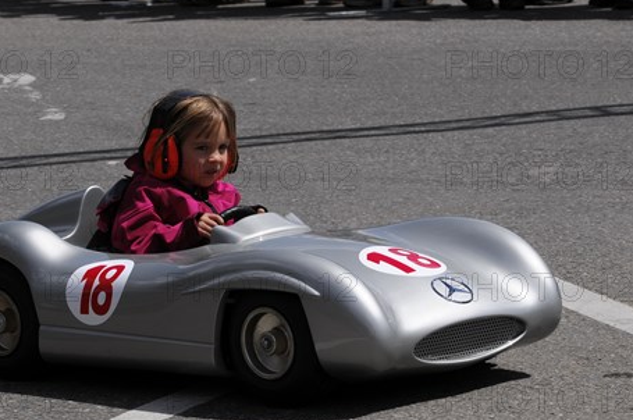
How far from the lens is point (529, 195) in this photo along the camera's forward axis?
12554 mm

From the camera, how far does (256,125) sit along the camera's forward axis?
15.5 m

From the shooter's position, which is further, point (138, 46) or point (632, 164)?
point (138, 46)

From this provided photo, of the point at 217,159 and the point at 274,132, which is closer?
the point at 217,159

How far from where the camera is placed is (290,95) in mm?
16747

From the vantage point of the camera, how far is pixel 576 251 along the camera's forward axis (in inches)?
429

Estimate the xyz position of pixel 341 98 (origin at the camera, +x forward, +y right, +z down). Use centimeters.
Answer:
(1651, 15, -69)

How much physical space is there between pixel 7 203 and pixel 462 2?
9517mm

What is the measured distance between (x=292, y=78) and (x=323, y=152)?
333cm

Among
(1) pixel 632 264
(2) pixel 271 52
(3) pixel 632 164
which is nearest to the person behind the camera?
(1) pixel 632 264

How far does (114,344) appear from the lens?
8.31m

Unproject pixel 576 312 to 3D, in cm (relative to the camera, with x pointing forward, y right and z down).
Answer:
(952, 93, 36)

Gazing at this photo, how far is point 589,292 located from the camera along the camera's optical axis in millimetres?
9928

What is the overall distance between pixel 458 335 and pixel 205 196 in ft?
4.35

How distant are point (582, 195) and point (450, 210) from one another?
0.73 meters

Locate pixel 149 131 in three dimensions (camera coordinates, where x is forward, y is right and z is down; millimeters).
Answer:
(8782, -549, -259)

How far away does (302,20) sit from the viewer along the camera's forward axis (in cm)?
2088

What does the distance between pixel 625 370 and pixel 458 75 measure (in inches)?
352

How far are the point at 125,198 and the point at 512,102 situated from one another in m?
7.38

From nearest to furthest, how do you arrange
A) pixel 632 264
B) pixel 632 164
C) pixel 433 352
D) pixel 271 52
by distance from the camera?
pixel 433 352 < pixel 632 264 < pixel 632 164 < pixel 271 52

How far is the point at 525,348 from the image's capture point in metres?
8.86

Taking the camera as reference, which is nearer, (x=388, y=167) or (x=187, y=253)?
(x=187, y=253)

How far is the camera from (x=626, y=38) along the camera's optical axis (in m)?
18.3
